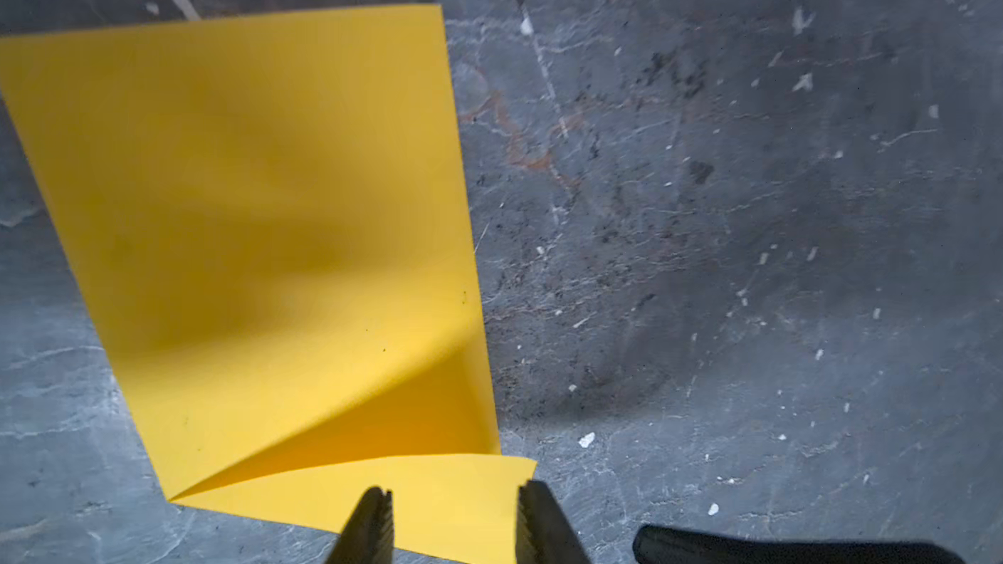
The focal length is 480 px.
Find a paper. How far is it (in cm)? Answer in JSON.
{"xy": [243, 152], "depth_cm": 11.8}
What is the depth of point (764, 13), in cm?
18.3
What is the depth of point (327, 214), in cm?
12.9
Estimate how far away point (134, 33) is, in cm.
10.6
